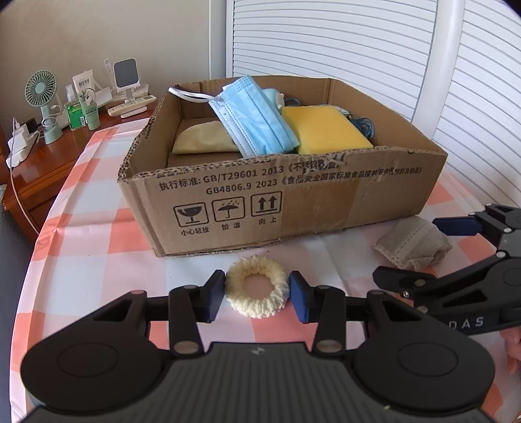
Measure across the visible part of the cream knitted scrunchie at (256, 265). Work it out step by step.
Real size: about 4.0 cm
Edges: (257, 255), (257, 318)
Size in pixels = 318 - 255 = 63 px
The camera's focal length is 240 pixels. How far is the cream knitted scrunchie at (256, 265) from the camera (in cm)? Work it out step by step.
Distance = focal length * real size / size in pixels = 240 * 4.0 / 63 = 15.2 cm
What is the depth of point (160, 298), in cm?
9.3
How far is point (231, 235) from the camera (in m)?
0.167
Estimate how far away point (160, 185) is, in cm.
12.5
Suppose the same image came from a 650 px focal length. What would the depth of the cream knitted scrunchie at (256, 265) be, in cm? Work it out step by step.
Distance = focal length * real size / size in pixels = 650 * 4.0 / 63 = 41.3 cm
